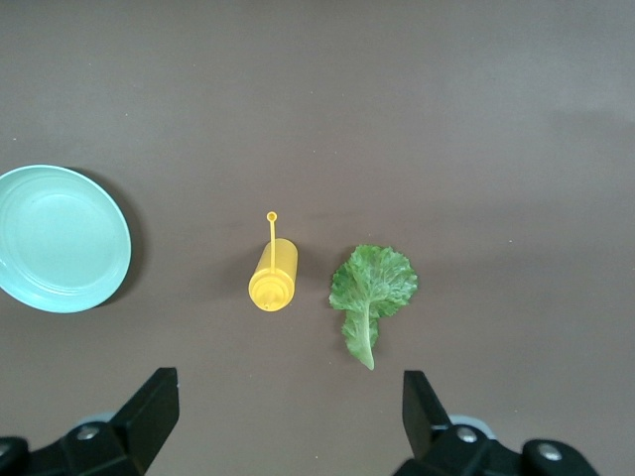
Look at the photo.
Q: Suppose the green lettuce leaf is slid to the right in the camera's view while the gripper stays still. Relative to the gripper, is the green lettuce leaf moving away from it or toward it?
A: Away from it.
Q: Reading across the image the way English is read, which one comes earlier, the green lettuce leaf or the yellow squeeze bottle at (272, 283)?
A: The yellow squeeze bottle.
